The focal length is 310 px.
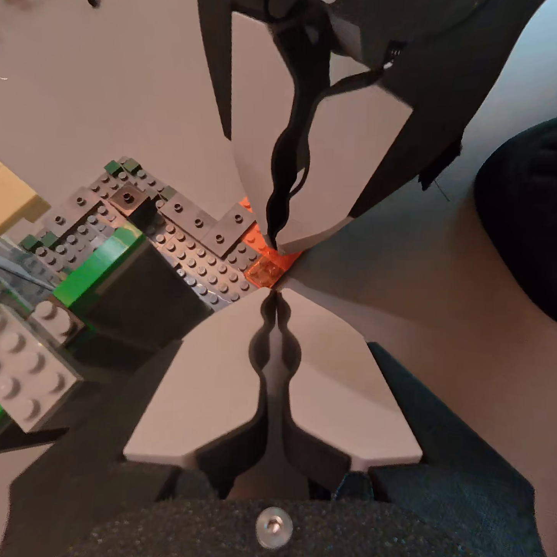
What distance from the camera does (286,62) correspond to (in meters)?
0.103

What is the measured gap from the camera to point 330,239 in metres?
0.183

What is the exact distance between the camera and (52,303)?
0.093 meters

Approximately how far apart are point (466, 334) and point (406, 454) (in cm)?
12.2

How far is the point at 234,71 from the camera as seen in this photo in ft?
0.374

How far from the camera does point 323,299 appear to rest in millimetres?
169

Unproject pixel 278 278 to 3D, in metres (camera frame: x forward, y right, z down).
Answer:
(0.170, 0.000, 0.002)

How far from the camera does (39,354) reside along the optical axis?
7.7cm

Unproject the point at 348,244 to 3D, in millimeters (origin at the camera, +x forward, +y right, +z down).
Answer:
(181, 40, -17)

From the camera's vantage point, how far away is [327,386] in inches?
3.04

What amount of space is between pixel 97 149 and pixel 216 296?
0.434 ft

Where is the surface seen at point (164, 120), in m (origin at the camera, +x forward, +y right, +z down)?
(0.220, -0.076, -0.102)

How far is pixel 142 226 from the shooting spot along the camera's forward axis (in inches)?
7.27

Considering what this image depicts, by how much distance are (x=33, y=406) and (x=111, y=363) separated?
0.123ft

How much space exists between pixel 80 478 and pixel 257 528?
0.035 metres

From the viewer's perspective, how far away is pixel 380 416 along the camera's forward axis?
2.70 inches

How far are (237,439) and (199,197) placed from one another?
16.1cm
